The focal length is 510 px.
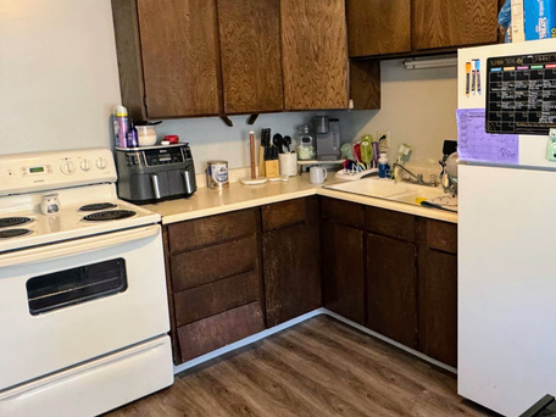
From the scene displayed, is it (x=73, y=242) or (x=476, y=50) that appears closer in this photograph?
(x=476, y=50)

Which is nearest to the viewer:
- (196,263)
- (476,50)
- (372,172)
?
(476,50)

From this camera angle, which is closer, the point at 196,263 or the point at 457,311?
the point at 457,311

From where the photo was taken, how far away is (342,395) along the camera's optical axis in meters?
2.46

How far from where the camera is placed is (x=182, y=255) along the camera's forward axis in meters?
2.63

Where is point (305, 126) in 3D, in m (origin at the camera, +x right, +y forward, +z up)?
(0.22, 3.60, 0.60)

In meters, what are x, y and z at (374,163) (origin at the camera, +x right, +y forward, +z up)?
(0.67, 3.29, 0.30)

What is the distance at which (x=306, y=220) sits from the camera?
3.02 meters

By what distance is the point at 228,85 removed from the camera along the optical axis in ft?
9.72

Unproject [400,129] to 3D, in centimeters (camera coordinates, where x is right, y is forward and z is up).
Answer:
(81, 316, 51)

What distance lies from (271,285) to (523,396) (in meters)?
1.44

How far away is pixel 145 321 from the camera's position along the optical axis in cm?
252

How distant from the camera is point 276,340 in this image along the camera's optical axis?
10.1 feet

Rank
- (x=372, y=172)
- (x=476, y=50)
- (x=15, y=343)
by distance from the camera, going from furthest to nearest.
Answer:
1. (x=372, y=172)
2. (x=15, y=343)
3. (x=476, y=50)

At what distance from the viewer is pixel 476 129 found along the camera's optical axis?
6.40 ft

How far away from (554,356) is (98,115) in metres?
2.56

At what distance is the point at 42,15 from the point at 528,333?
2.75 m

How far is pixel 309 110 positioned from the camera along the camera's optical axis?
3257mm

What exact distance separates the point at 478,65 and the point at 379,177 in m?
1.35

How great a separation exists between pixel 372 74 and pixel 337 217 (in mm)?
1008

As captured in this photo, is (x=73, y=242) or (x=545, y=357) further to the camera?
(x=73, y=242)

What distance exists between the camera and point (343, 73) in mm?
3069

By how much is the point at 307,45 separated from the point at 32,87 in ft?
4.97
